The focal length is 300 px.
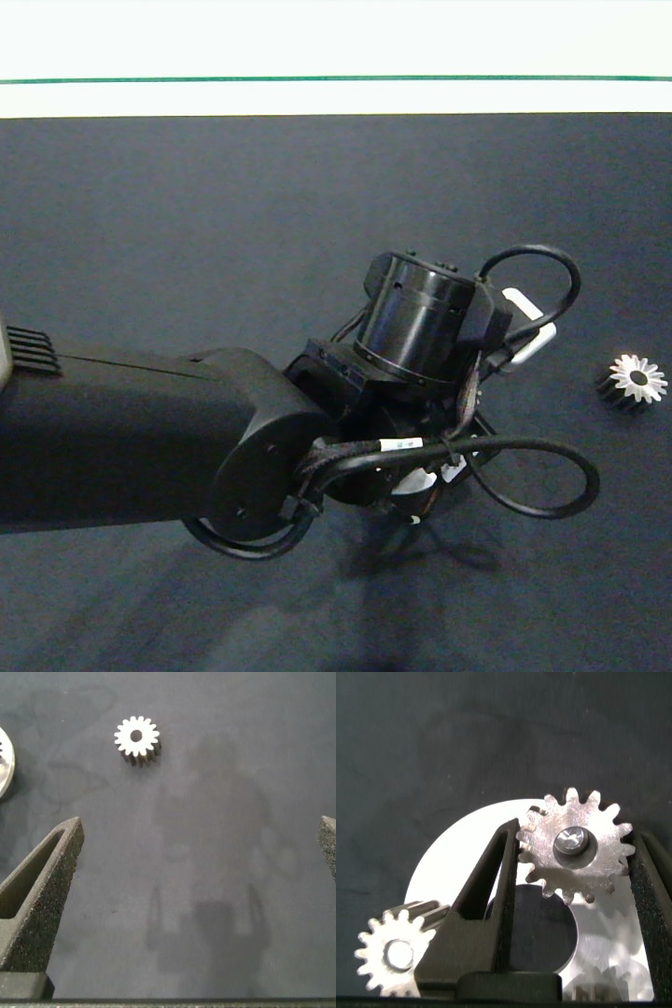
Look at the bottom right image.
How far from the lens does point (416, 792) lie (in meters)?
0.19

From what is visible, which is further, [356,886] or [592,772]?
[356,886]

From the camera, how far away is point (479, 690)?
0.18 metres

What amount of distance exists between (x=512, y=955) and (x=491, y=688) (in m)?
0.15

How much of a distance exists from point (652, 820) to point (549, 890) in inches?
3.29

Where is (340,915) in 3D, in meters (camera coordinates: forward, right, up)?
(0.196, -0.097, -0.045)

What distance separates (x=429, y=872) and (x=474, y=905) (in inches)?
3.75

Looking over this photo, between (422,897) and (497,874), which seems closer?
(497,874)

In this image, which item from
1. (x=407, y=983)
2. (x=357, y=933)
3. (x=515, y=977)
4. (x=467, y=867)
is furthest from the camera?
(x=357, y=933)

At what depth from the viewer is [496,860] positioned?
10.6cm

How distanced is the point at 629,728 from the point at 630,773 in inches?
0.97

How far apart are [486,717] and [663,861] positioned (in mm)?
130

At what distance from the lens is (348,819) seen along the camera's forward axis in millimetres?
197

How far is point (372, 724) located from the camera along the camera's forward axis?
0.638 feet

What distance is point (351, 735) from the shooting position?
19.8 centimetres

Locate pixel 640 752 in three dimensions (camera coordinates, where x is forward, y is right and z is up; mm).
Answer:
(153, 73, 47)

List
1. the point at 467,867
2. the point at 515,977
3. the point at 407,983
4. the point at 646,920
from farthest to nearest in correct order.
the point at 467,867 > the point at 407,983 > the point at 646,920 > the point at 515,977

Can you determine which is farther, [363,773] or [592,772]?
[363,773]

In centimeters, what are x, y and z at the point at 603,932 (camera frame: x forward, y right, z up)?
(14.6, 5.0, -4.7)

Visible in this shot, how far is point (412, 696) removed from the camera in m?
0.19

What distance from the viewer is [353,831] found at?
0.20 metres

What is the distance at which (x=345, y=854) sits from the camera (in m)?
0.20

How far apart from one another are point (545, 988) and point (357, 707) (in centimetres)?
20.1
